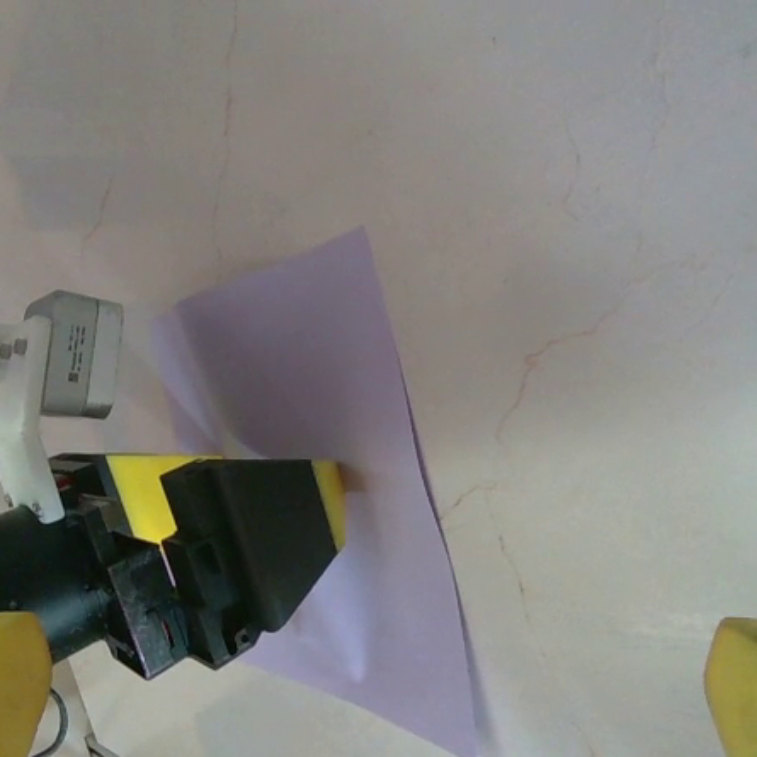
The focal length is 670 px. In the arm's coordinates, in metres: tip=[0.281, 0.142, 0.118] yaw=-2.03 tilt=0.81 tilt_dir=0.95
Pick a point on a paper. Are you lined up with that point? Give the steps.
Paper: at (279, 358)
Spot straight below the gripper: (692, 442)
Offset right in the image: about -0.170 m
Offset up in the image: about -0.014 m, after correcting for the viewing angle (in raw pixels, the point is above the landing spot)
Image right, in the arm's axes = (cos(yaw), sin(yaw)) = (cos(-2.03), sin(-2.03)) = (-0.443, -0.896)
Image up, in the arm's axes = (-sin(yaw), cos(yaw)) = (0.896, -0.443)
Move = offset right * image right + offset up * image up = -0.170 * (-0.443, -0.896) + (-0.014) * (0.896, -0.443) = (0.063, 0.159) m
New position = tip + move = (0.281, 0.142) + (0.063, 0.159) = (0.344, 0.301) m
Length of the move = sqrt(0.063^2 + 0.159^2) = 0.171 m
Lined up (within 0.02 m)? 0.171 >= 0.02, so no
